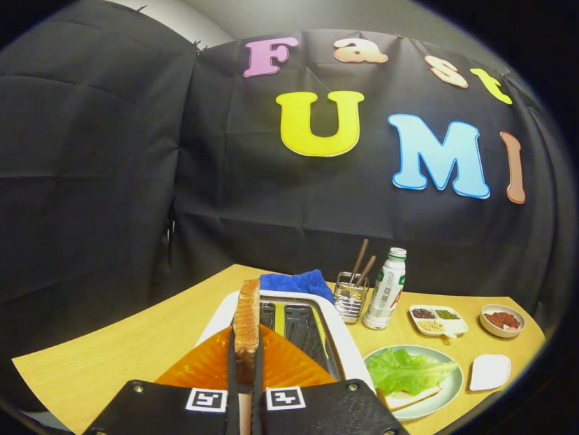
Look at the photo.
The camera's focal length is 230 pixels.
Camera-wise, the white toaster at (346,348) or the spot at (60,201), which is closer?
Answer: The white toaster at (346,348).
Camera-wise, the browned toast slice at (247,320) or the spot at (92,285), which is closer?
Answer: The browned toast slice at (247,320).
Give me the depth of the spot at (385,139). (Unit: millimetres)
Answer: 683 millimetres.
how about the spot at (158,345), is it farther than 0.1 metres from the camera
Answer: Yes.
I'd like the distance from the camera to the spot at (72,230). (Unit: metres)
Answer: 0.482 metres.
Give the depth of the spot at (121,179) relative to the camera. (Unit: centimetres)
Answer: 67.1 centimetres.
